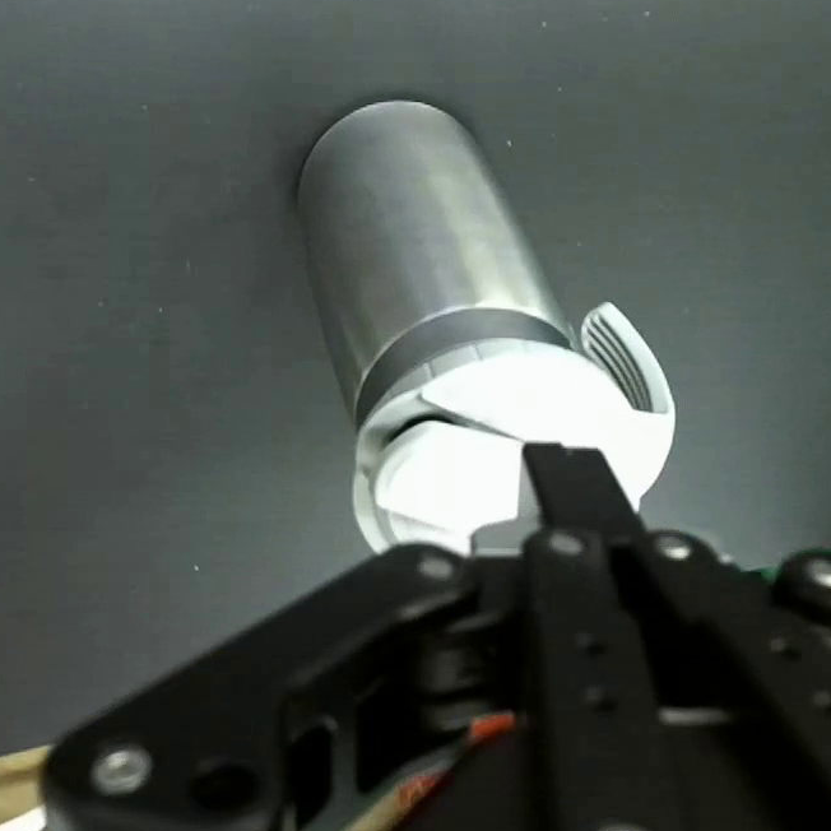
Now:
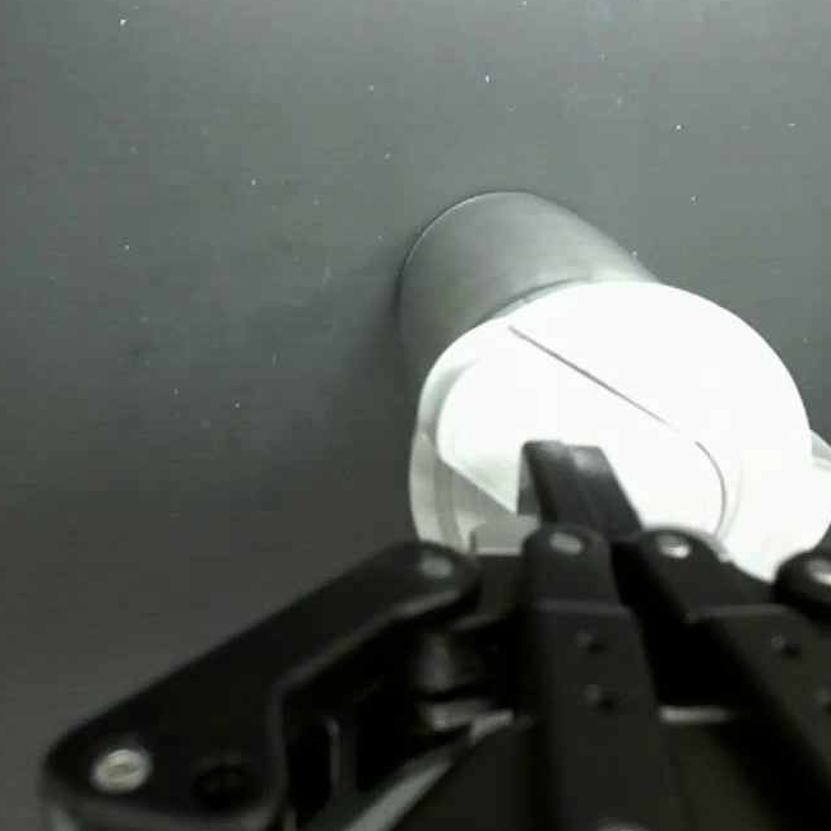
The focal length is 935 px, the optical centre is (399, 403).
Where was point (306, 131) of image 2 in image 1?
[190, 53]
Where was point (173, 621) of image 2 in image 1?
[130, 489]
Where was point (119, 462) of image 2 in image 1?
[57, 368]
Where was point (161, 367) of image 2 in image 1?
[82, 283]
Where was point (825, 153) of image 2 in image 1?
[677, 36]
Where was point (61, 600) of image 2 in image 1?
[25, 486]
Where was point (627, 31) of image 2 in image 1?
out of view
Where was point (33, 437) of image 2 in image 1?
out of view
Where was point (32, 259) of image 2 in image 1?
out of view
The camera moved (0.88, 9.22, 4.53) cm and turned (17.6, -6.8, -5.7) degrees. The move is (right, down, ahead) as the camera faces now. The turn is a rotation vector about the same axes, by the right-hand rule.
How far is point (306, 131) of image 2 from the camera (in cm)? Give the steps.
In image 1: (190, 53)
Lens distortion: small
Corrected for the turn = (190, 53) rotated by (-17.6, 6.8, 5.7) degrees = (333, 346)
Disparity in y = 346 - 131 = 215 px
Pixels from centre = 346 - 403 = -57 px
Depth = (focal length × move down - pixels from centre × move ahead) / disparity = (935 × 9.22 - (-57) × 4.53) / 215 = (8620.7 - (-258.21)) / 215 = 8878.91 / 215 = 41.3 cm
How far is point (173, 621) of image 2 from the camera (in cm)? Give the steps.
In image 1: (130, 489)
Lens distortion: small
Corrected for the turn = (130, 489) rotated by (-17.6, 6.8, 5.7) degrees = (210, 766)
Disparity in y = 766 - 621 = 145 px
Pixels from centre = 766 - 403 = 363 px
Depth = (focal length × move down - pixels from centre × move ahead) / disparity = (935 × 9.22 - 363 × 4.53) / 145 = (8620.7 - 1644.39) / 145 = 6976.31 / 145 = 48.1 cm
